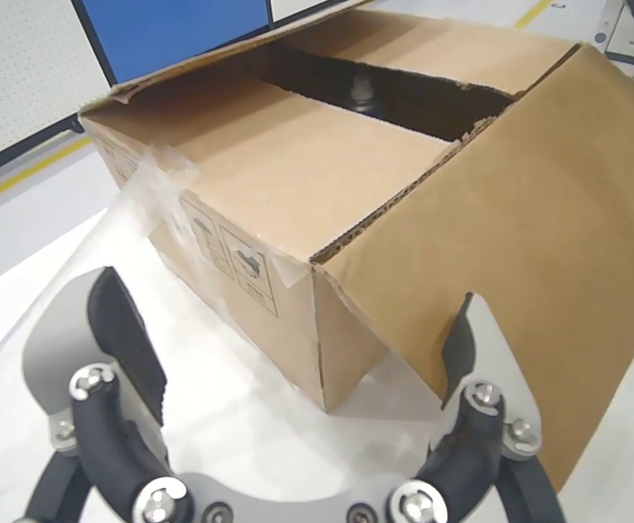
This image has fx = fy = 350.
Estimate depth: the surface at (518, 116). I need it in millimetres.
I'd say 182 mm.
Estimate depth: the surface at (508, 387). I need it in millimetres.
I'd say 90 mm.
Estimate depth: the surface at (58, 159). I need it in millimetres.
I'd say 1846 mm.
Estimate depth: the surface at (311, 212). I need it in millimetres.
I'd say 146 mm.
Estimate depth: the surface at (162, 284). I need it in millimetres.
I'd say 335 mm.
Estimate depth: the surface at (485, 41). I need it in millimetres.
I'd say 247 mm.
